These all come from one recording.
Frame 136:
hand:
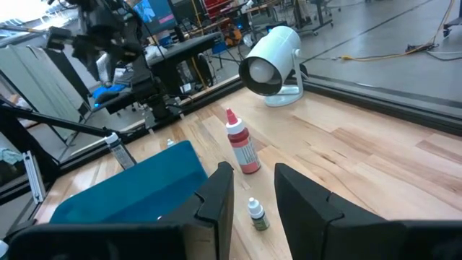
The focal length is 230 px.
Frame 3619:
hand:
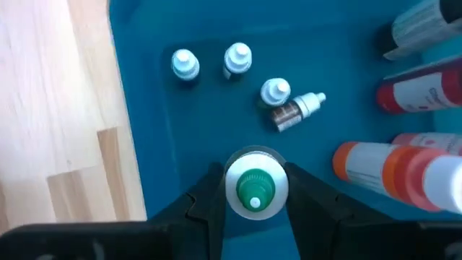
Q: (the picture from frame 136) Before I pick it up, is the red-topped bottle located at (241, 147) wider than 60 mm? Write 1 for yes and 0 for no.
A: 0
